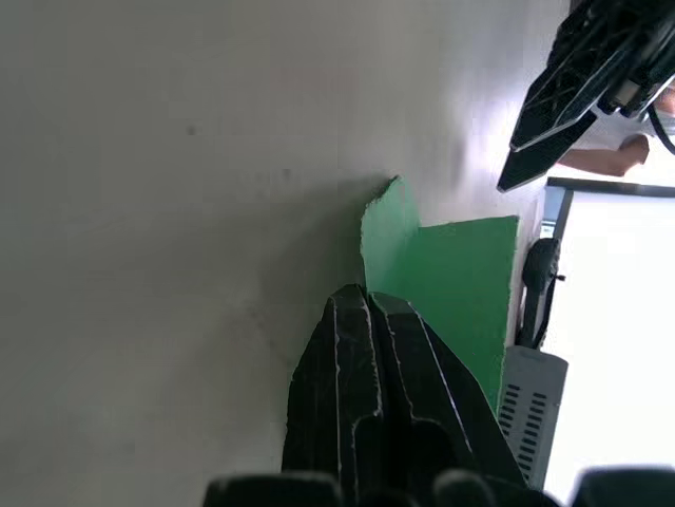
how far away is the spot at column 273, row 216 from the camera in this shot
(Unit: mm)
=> 104 mm or so.
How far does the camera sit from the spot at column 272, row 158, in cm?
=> About 10.1 cm.
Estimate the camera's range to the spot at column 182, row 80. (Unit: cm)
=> Roughly 7.8 cm from the viewpoint.
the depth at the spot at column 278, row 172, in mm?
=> About 104 mm.
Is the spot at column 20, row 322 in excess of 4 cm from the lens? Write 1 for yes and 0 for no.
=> 1
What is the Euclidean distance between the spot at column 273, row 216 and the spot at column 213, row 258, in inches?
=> My estimate is 0.8 in.
